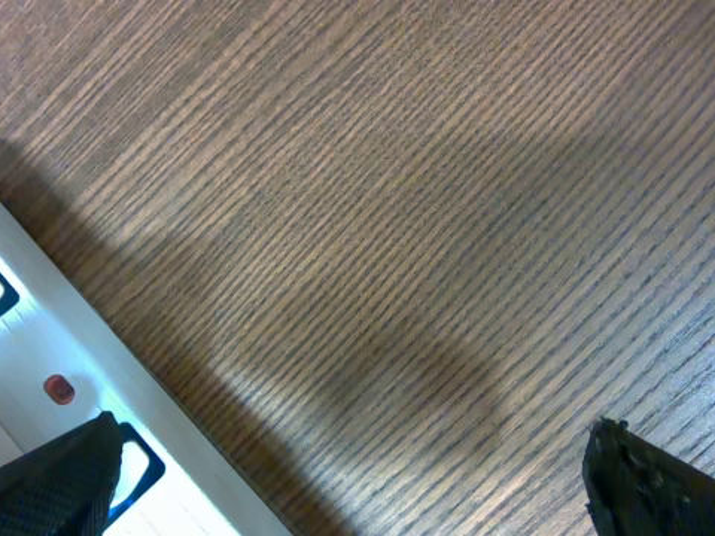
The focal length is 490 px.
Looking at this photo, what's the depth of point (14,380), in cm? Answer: 11.1
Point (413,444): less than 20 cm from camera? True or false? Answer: True.
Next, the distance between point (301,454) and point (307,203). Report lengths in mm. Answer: 66
